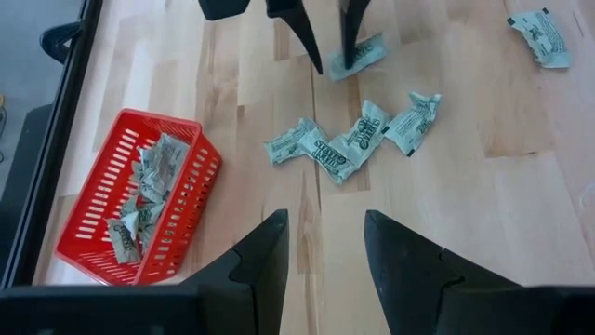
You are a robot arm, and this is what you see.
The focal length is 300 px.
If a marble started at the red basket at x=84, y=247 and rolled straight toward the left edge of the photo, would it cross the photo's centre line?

no

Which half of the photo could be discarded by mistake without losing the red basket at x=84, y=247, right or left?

right

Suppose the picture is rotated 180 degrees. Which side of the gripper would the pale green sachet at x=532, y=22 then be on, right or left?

left

